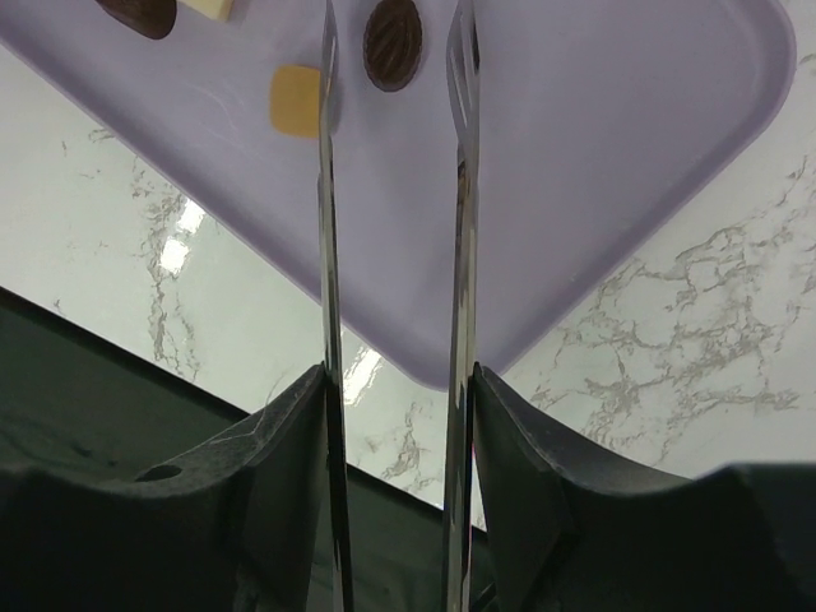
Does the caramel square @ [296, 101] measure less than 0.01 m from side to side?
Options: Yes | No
No
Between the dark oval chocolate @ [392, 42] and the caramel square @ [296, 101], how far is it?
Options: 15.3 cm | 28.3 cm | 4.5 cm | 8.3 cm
4.5 cm
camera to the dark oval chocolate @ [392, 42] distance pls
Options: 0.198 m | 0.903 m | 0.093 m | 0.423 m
0.198 m
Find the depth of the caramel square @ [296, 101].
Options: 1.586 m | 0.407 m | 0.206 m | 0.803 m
0.206 m
